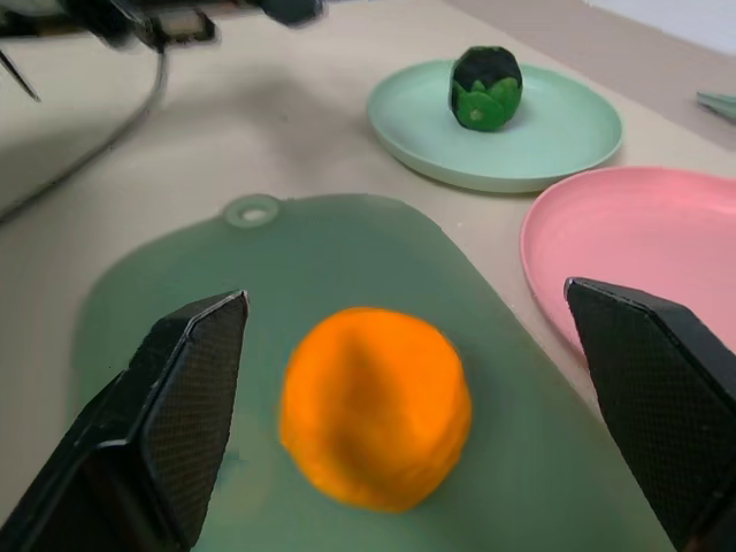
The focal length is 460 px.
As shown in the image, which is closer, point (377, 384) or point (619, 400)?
point (619, 400)

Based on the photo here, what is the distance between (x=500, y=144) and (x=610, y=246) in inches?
5.17

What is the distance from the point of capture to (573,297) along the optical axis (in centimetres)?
9.8

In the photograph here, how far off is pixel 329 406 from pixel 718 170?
1.178 ft

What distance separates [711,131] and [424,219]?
28.7cm

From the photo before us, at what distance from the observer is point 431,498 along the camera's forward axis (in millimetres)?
165

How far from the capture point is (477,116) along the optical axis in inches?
14.15

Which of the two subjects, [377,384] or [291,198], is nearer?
[377,384]

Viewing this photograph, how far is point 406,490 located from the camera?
148 mm

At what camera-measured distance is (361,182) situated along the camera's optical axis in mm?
323

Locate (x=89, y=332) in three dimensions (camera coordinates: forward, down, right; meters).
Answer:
(0.224, 0.029, -0.136)

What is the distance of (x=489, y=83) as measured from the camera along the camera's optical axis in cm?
34.1

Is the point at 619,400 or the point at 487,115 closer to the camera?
the point at 619,400

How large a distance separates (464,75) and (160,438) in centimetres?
35.2

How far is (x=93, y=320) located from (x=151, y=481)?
0.666 feet

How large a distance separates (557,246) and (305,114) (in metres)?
0.242

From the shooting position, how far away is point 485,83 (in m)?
0.341

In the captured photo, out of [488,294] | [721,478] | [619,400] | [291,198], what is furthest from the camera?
[291,198]

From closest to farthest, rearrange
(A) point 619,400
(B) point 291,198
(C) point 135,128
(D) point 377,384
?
(A) point 619,400 < (D) point 377,384 < (B) point 291,198 < (C) point 135,128

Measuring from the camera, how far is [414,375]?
15.1 centimetres

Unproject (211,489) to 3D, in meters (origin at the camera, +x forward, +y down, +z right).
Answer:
(0.077, 0.037, -0.026)

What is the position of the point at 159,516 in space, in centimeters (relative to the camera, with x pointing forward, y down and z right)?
(6.2, 3.3, -2.8)

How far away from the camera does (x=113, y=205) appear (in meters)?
0.300
